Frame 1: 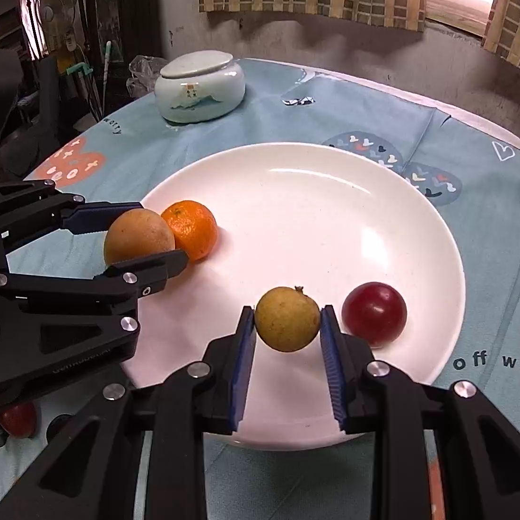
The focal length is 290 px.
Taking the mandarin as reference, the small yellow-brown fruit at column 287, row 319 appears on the right side in the photo.
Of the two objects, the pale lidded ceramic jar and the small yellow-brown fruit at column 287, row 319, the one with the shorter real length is the small yellow-brown fruit.
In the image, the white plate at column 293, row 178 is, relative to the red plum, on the left.
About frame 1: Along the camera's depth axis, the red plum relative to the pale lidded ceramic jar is closer.
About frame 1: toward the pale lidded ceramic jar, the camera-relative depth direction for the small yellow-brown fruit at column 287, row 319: farther
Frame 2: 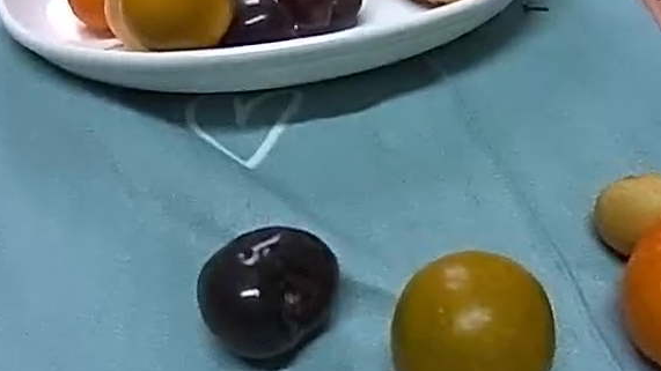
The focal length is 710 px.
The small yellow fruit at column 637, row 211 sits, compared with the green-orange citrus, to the right in the photo.
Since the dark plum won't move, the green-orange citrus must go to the left in the image to meet it.
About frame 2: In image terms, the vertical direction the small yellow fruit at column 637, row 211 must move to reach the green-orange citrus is down.
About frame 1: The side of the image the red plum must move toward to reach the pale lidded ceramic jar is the left.
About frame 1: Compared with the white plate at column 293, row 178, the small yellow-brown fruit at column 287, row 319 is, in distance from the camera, closer.
